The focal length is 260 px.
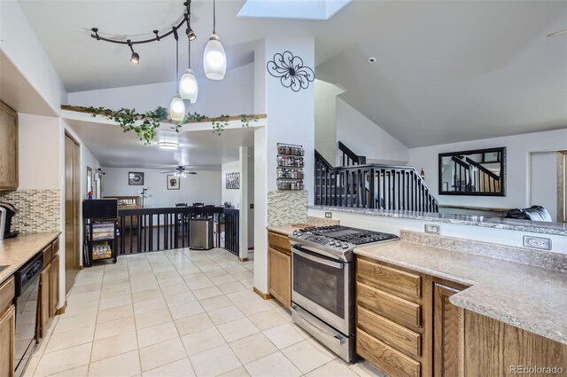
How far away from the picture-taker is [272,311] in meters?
2.95

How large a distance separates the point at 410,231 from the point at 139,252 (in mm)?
5241

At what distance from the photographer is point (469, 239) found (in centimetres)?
191

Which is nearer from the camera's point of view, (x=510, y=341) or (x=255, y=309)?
(x=510, y=341)

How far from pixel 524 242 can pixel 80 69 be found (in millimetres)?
4331

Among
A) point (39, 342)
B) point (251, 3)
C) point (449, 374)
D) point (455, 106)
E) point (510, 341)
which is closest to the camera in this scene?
point (510, 341)

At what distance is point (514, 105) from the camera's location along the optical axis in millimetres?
4164

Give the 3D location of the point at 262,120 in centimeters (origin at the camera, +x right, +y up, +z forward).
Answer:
(-26, 86, 328)

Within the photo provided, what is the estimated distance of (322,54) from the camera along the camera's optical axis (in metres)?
4.02

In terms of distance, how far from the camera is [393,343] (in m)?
1.76

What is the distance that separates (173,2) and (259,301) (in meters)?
3.17

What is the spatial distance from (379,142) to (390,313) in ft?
16.4

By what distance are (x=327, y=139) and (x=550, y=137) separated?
12.7ft

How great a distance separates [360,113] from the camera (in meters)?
5.87

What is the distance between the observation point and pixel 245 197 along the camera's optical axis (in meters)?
5.07

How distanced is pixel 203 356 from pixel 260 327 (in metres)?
0.62

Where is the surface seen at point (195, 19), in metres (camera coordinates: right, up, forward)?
(-0.84, 1.60, 2.48)

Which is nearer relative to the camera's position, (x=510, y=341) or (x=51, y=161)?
(x=510, y=341)

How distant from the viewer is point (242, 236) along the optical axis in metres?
4.95

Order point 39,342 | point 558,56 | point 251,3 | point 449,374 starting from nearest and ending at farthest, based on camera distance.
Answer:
point 449,374 < point 39,342 < point 251,3 < point 558,56

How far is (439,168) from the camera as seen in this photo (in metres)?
6.01

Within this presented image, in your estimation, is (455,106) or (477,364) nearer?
(477,364)

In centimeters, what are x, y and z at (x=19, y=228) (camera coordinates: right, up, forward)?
(-276, -42, 274)
